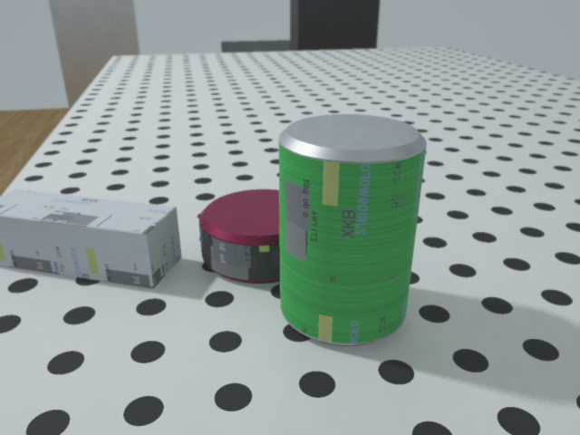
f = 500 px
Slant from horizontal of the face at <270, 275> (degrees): 90
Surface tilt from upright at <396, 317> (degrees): 0
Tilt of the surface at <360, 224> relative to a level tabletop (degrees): 90
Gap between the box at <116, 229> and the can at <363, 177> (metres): 0.083
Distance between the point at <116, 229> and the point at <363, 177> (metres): 0.164
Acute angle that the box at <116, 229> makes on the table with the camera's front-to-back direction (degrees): 76
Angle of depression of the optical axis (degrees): 25
